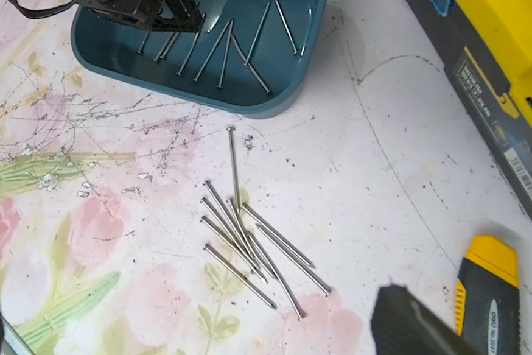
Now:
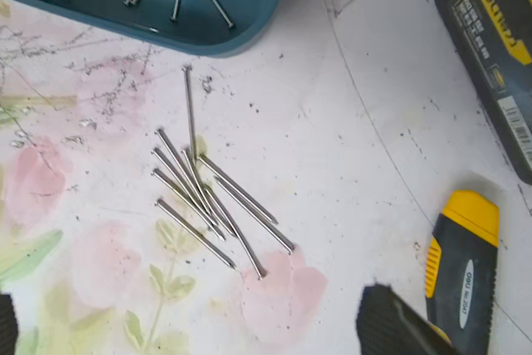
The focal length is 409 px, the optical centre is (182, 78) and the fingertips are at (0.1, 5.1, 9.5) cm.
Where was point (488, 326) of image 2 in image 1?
out of view
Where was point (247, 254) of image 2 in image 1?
[287, 296]
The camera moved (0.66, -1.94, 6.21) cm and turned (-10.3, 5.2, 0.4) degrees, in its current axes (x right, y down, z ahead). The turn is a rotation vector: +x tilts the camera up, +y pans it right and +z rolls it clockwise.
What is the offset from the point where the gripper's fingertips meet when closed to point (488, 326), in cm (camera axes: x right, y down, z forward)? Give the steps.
Same point in image 1: out of view, so can't triangulate
Depth ≈ 24.3 cm
Right of the camera ≈ 18.2 cm
Down from the camera ≈ 13.7 cm
Offset = (right, down, depth) − fingertips = (18.2, 13.7, 24.3) − (0.1, 5.1, 9.5) = (18.1, 8.6, 14.8) cm
Would the fingertips close on that exact spot? no
